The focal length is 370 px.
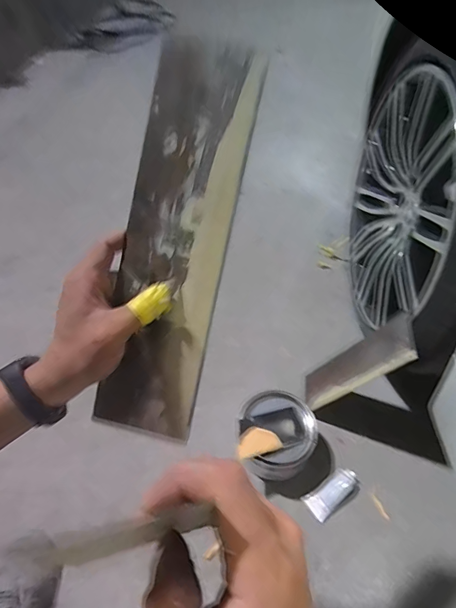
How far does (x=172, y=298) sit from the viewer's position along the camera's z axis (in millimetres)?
314

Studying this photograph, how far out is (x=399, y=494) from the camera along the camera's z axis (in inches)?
28.19

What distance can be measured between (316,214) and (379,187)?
0.395 meters

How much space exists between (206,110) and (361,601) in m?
0.769

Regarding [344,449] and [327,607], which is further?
[344,449]

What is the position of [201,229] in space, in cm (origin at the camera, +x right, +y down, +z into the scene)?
(-2.2, -6.3, 31.4)

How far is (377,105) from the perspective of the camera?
862 mm

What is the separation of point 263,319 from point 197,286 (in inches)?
25.27

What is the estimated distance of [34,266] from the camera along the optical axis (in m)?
1.236

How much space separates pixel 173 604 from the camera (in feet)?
0.471

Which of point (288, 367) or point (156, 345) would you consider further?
point (288, 367)

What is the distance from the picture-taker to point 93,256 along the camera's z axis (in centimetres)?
30.4

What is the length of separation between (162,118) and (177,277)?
0.135m

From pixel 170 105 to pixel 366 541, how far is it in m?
0.770

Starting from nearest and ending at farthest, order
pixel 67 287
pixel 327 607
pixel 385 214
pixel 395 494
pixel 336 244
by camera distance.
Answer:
pixel 67 287 → pixel 327 607 → pixel 395 494 → pixel 385 214 → pixel 336 244

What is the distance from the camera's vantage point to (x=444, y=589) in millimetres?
619

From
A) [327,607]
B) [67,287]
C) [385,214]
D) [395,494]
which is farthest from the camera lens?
[385,214]

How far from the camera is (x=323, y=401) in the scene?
786 millimetres

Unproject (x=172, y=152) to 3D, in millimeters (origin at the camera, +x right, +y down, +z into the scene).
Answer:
(-46, -127, 311)

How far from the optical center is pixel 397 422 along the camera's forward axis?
0.838 metres

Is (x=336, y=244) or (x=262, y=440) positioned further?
(x=336, y=244)

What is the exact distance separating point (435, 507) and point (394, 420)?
0.195m

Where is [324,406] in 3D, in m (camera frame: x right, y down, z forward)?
(0.206, 0.217, 0.790)
